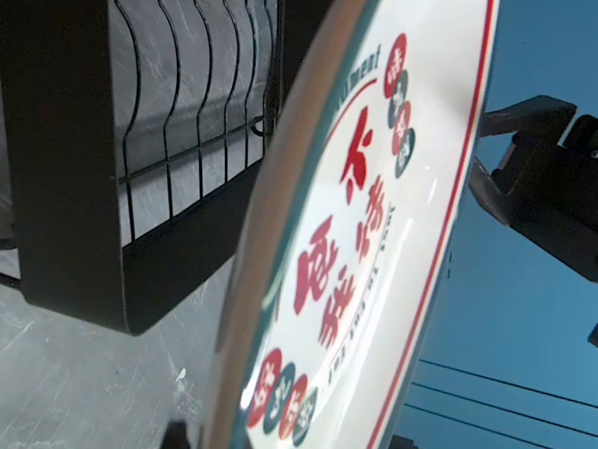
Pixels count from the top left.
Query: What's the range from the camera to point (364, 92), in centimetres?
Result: 12.7
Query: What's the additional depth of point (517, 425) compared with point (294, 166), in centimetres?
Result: 78.0
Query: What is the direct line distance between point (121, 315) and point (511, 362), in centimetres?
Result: 77.5
